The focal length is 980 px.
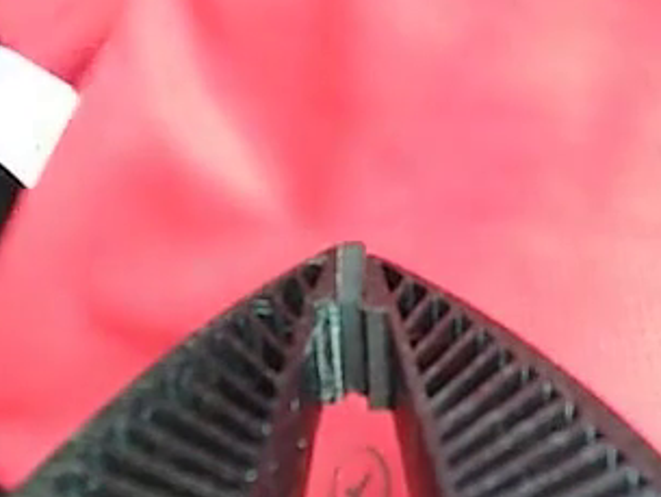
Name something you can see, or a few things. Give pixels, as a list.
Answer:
- small white tag (18, 109)
- red shirt (644, 133)

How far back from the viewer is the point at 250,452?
9.8 centimetres

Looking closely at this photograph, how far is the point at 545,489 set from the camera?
0.092m

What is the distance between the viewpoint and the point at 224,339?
11.4 centimetres

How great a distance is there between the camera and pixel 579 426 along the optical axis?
9.8 cm

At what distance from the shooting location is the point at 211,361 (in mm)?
110

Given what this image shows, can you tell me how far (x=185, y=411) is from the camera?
0.337ft

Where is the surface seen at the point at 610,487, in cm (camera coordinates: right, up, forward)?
(2.6, -2.2, 9.2)

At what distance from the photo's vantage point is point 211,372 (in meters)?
0.110

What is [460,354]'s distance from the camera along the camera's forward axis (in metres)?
0.112

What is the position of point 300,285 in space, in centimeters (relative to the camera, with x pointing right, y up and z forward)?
(-0.4, -0.5, 12.6)
